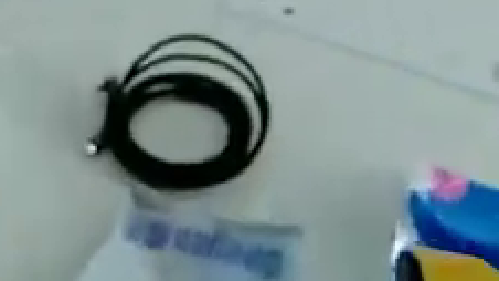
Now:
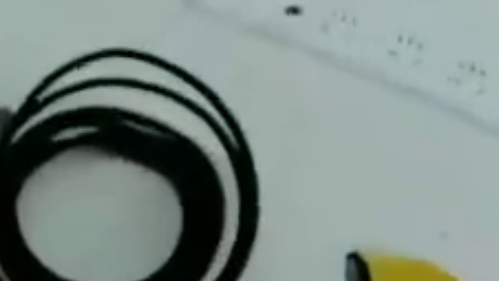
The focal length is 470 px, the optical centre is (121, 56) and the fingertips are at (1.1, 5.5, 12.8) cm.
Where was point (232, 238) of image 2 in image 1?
[257, 139]
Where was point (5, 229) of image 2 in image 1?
[124, 142]
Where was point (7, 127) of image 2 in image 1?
[119, 85]
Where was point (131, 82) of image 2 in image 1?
[195, 56]
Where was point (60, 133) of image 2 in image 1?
[150, 88]
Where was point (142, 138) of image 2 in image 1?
[203, 89]
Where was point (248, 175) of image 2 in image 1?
[265, 101]
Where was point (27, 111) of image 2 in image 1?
[131, 75]
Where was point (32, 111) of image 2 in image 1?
[133, 75]
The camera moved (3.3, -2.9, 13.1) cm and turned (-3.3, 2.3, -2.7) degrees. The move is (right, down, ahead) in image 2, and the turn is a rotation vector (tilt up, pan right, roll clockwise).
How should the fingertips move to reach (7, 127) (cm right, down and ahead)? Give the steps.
Match in image 1: (119, 85)
Lens distortion: small
Without the rotation = (119, 85) rotated by (3.3, -2.3, 2.7) degrees = (99, 57)
Shift in x = 99 - 7 = 92 px
Pixels from centre = 99 - 121 = -22 px
Depth = (focal length * move right - pixels from centre * move ahead) / shift = (470 * 3.3 - (-22) * 13.1) / 92 = (1551 - (-288.2)) / 92 = 1839.2 / 92 = 20.0 cm
Right of the camera ≈ -5.0 cm
Down from the camera ≈ 3.1 cm
From the fingertips = (right, down, depth) - fingertips = (-5.0, 3.1, 20.0) - (1.1, 5.5, 12.8) = (-6.1, -2.4, 7.2) cm
If I closed now, would that point be between the fingertips? no
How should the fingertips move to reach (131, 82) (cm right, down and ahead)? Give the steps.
Match in image 1: (195, 56)
Lens distortion: small
Without the rotation = (195, 56) rotated by (3.3, -2.3, 2.7) degrees = (176, 32)
Shift in y = 32 - 82 = -50 px
Pixels from centre = 32 - 56 = -24 px
Depth = (focal length * move down - pixels from centre * move ahead) / shift = (470 * (-2.9) - (-24) * 13.1) / (-50) = (-1363 - (-314.4)) / (-50) = -1048.6 / (-50) = 21.0 cm
Right of the camera = (x - centre x) * depth / focal length = (131 - 121) * 21.0 / 470 = 0.4 cm
Down from the camera = (y - centre y) * depth / focal length = (82 - 56) * 21.0 / 470 = 1.2 cm
From the fingertips = (right, down, depth) - fingertips = (0.4, 1.2, 21.0) - (1.1, 5.5, 12.8) = (-0.7, -4.3, 8.2) cm
If I closed now, would that point be between the fingertips? no
